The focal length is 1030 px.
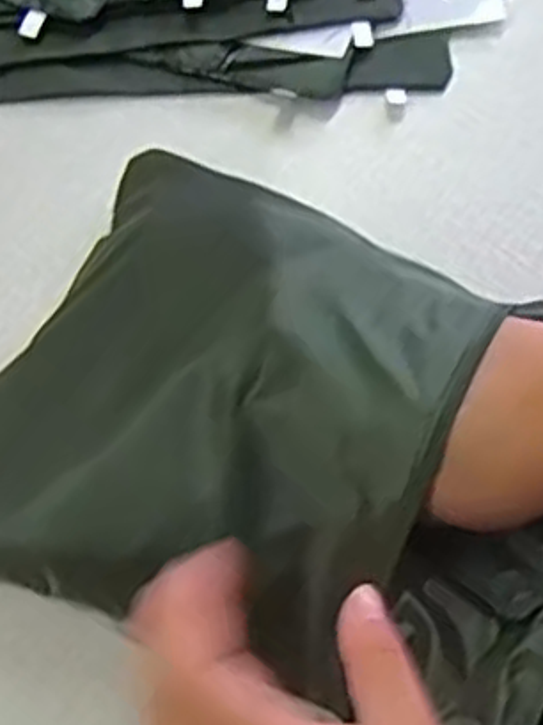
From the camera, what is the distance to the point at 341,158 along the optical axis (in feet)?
1.864

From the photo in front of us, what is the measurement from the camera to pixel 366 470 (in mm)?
379

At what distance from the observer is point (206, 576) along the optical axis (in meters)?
0.334

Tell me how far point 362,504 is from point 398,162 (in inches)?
9.86

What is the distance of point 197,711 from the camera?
1.039ft

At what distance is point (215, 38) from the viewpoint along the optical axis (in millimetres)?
589

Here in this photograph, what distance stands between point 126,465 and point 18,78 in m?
0.285

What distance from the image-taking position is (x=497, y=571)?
39.9cm

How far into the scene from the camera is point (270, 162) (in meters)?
0.572

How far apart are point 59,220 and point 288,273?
194mm

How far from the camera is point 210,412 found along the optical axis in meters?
0.399

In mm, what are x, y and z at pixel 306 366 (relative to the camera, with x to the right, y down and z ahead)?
(13, 1, 387)

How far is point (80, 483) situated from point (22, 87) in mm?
281

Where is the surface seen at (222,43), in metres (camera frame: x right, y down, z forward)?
(-0.028, -0.181, 0.588)

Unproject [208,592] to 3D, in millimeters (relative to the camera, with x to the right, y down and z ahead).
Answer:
(-20, 74, 330)

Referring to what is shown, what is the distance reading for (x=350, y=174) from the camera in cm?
56.4
